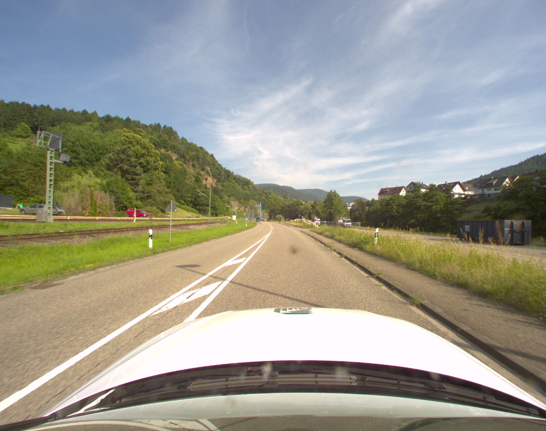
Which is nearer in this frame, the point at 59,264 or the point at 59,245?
the point at 59,264

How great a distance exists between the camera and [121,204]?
4170 centimetres

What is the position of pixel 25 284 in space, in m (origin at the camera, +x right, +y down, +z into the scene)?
(-5.86, 1.63, 5.93)

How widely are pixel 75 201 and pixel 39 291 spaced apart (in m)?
35.0

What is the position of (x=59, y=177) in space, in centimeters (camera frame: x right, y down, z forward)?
(-4274, -750, 5011)

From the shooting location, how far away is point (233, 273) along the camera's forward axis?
6.90 metres

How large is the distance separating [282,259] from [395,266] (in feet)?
13.8

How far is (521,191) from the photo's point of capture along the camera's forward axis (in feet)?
204

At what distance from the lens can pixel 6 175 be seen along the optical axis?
4278cm

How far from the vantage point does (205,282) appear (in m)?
6.06

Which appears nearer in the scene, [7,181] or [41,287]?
[41,287]

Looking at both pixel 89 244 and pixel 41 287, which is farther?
pixel 89 244

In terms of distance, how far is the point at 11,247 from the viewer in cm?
909

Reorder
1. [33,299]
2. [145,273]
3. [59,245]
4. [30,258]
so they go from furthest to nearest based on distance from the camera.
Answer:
[59,245] > [30,258] > [145,273] > [33,299]

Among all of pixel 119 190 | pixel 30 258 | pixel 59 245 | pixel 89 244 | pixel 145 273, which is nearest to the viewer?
pixel 145 273

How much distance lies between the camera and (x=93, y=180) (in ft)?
165

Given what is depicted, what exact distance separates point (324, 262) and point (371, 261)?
5.53ft

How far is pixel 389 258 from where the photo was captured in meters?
8.19

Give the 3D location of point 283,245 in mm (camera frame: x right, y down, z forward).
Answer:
(749, 1883, 14531)

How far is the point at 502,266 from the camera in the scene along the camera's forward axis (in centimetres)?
425

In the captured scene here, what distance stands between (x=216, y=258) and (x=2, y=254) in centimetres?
681

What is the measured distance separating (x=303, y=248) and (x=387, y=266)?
6.27 meters

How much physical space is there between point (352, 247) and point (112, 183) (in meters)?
44.5
